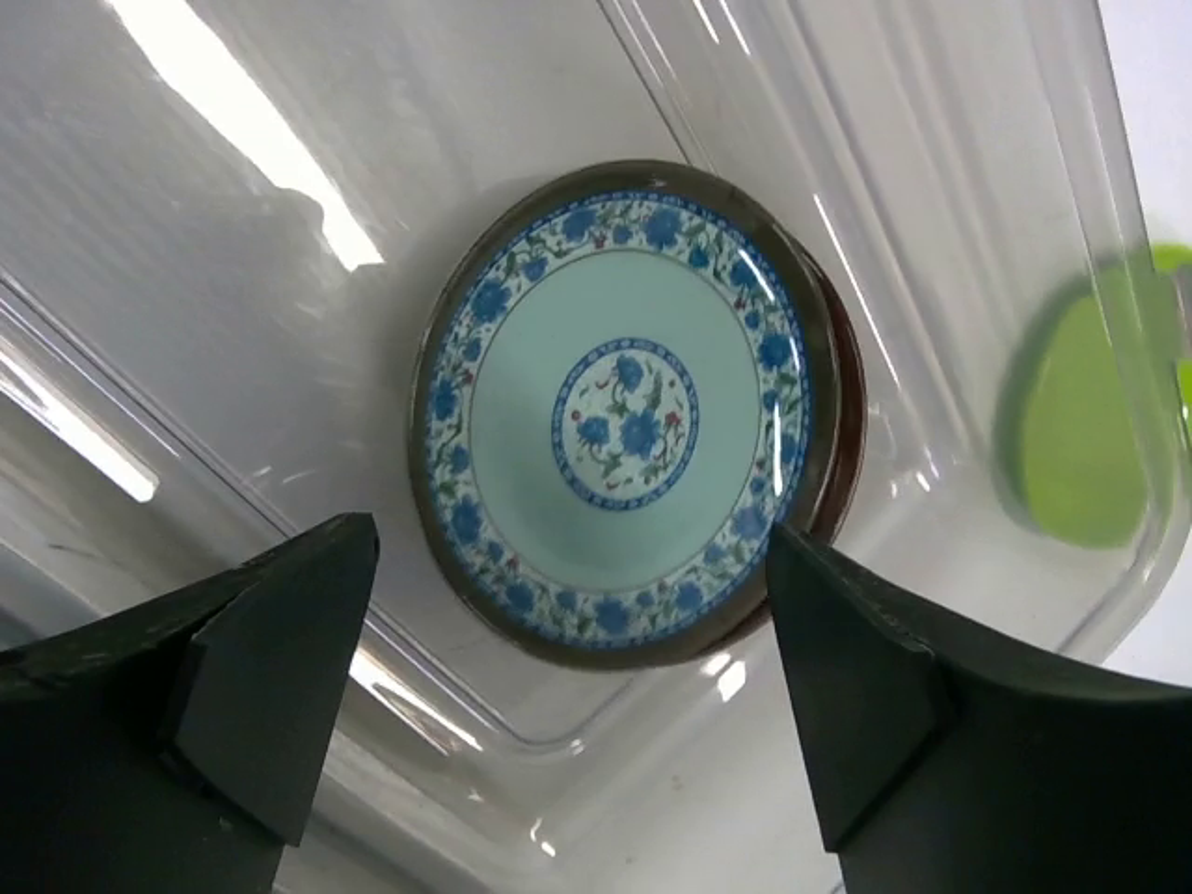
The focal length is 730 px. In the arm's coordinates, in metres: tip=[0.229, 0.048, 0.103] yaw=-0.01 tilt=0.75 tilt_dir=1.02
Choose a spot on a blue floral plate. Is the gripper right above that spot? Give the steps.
Blue floral plate: pixel (626, 395)
Spot straight below the gripper: (464, 448)
Error right in the image: about 0.051 m
Error up in the image: about 0.014 m
Image right, in the arm's axes = (cos(yaw), sin(yaw)) = (cos(-0.01), sin(-0.01)) = (1.000, -0.010)
Image up, in the arm's axes = (-sin(yaw), cos(yaw)) = (0.010, 1.000)
Move = error right * image right + error up * image up = 0.051 * (1.000, -0.010) + 0.014 * (0.010, 1.000) = (0.051, 0.013) m
New position = tip + move = (0.229, 0.048) + (0.051, 0.013) = (0.280, 0.061) m
Length of the move = sqrt(0.051^2 + 0.013^2) = 0.053 m
Lined up (within 0.02 m)? 0.053 >= 0.02, so no
